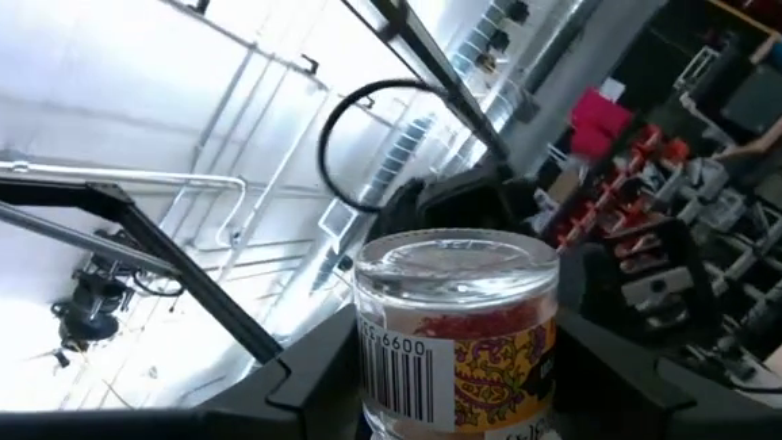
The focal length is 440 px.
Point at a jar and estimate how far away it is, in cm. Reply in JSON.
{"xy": [459, 354], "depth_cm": 7.7}
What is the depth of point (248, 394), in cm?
6.2
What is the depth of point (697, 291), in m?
0.195
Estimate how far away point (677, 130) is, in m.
2.108
